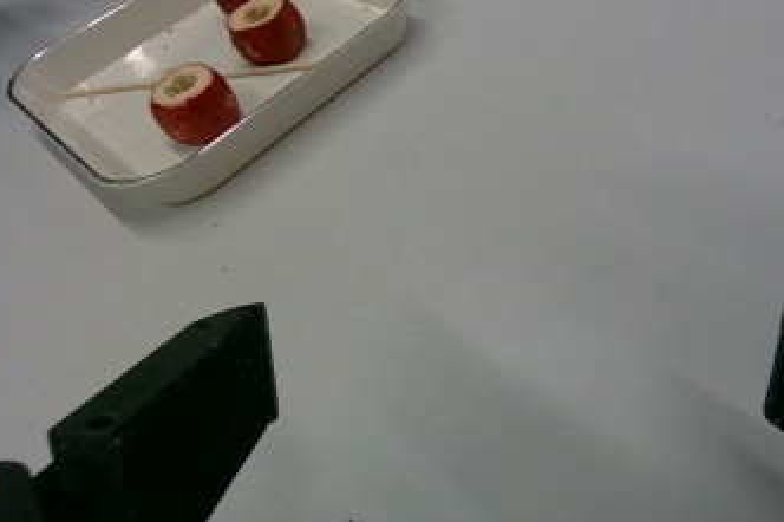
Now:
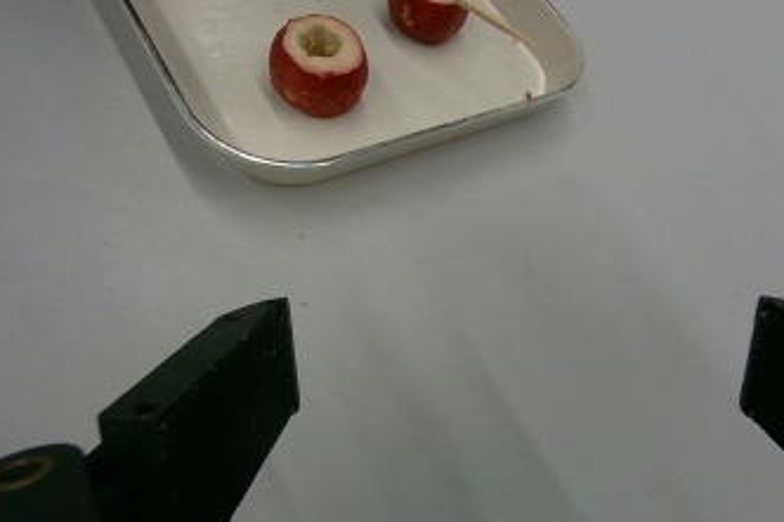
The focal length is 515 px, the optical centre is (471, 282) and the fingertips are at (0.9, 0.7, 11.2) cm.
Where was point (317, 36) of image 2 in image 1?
[180, 83]
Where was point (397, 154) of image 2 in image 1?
[280, 133]
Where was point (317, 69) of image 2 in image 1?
[179, 101]
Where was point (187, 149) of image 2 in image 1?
[117, 205]
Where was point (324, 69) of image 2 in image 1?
[184, 98]
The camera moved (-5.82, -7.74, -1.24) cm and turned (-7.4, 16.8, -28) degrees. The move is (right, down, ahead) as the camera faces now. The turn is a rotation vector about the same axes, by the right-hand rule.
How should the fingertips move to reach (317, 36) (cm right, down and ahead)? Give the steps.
Match in image 1: (180, 83)
Lens distortion: small
Without the rotation = (180, 83) rotated by (7.4, -16.8, 28) degrees = (106, -249)
Parallax in y = -249 - 36 = -285 px
Pixels from centre = -249 - 282 = -531 px
Depth = (focal length × move down - pixels from centre × move ahead) / parallax = (515 × (-7.74) - (-531) × (-1.24)) / (-285) = (-3986.1 - 658.44) / (-285) = -4644.54 / (-285) = 16.3 cm
Right of the camera = (x - centre x) × depth / focal length = (317 - 471) × 16.3 / 515 = -4.9 cm
Down from the camera = (y - centre y) × depth / focal length = (36 - 282) × 16.3 / 515 = -7.8 cm
From the fingertips = (right, down, depth) - fingertips = (-4.9, -7.8, 16.3) - (0.9, 0.7, 11.2) = (-5.8, -8.5, 5.1) cm
Would closing now pinch that exact spot? no
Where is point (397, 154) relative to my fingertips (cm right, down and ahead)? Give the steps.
Match in image 1: (280, 133)
Lens distortion: small
Without the rotation = (280, 133) rotated by (7.4, -16.8, 28) degrees = (208, -100)
Parallax in y = -100 - 154 = -254 px
Pixels from centre = -100 - 282 = -382 px
Depth = (focal length × move down - pixels from centre × move ahead) / parallax = (515 × (-7.74) - (-382) × (-1.24)) / (-254) = (-3986.1 - 473.68) / (-254) = -4459.78 / (-254) = 17.6 cm
Right of the camera = (x - centre x) × depth / focal length = (397 - 471) × 17.6 / 515 = -2.5 cm
Down from the camera = (y - centre y) × depth / focal length = (154 - 282) × 17.6 / 515 = -4.4 cm
From the fingertips = (right, down, depth) - fingertips = (-2.5, -4.4, 17.6) - (0.9, 0.7, 11.2) = (-3.4, -5.1, 6.4) cm
Would closing now pinch that exact spot? no
